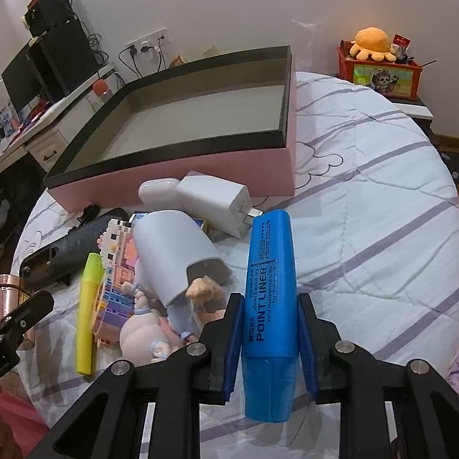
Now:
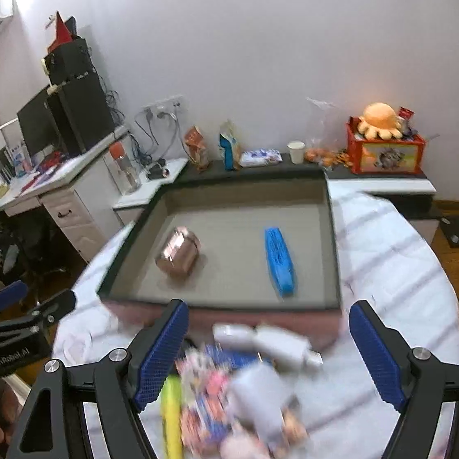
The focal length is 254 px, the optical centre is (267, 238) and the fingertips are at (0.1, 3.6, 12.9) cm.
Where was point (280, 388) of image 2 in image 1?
[192, 240]
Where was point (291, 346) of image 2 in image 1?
[220, 193]
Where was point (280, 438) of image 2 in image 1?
[188, 313]
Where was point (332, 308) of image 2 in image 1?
[273, 137]
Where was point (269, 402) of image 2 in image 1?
[170, 254]
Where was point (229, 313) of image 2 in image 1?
[158, 167]
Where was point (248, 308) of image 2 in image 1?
[177, 155]
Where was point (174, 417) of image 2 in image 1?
[87, 302]
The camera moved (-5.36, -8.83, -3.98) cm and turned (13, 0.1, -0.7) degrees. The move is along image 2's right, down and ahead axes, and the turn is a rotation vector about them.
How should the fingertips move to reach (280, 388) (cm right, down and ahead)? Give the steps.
Same point in image 1: (192, 240)
Lens distortion: too large to triangulate
Estimated depth ≈ 17.9 cm
Right of the camera ≈ 1.0 cm
Down from the camera ≈ 12.1 cm
Offset = (right, down, depth) − fingertips = (1.0, 12.1, 17.9) − (0.1, 3.6, 12.9) = (0.9, 8.5, 5.0) cm
Would closing now pinch that exact spot? no
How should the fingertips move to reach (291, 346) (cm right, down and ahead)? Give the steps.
Same point in image 1: (220, 193)
Lens distortion: too large to triangulate
Estimated depth ≈ 20.7 cm
Right of the camera ≈ 2.2 cm
Down from the camera ≈ 9.5 cm
Offset = (right, down, depth) − fingertips = (2.2, 9.5, 20.7) − (0.1, 3.6, 12.9) = (2.1, 5.9, 7.8) cm
Would closing now pinch that exact spot? no
